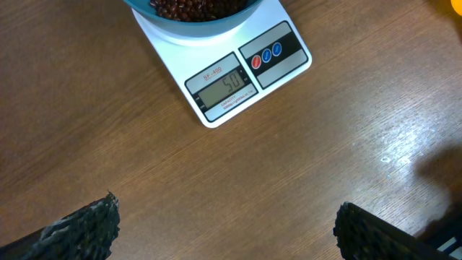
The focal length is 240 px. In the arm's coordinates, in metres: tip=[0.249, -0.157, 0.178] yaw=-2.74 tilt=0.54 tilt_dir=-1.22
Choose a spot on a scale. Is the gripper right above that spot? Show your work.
Scale: at (229, 67)
Spot straight below the gripper: (225, 171)
Error right in the picture ≈ 0.004 m
Error up in the picture ≈ 0.121 m
Picture right, in the arm's axes = (cos(yaw), sin(yaw)) = (cos(-2.74), sin(-2.74)) = (-0.920, -0.391)
Picture up, in the arm's axes = (-sin(yaw), cos(yaw)) = (0.391, -0.920)
Move = error right × picture right + error up × picture up = 0.004 × (-0.920, -0.391) + 0.121 × (0.391, -0.920) = (0.044, -0.113) m
Target = tip + move = (0.249, -0.157) + (0.044, -0.113) = (0.293, -0.270) m
Distance to move = √(0.044² + (-0.113)²) = 0.121 m
Lined up (within 0.02 m)? 0.121 ≥ 0.02, so no
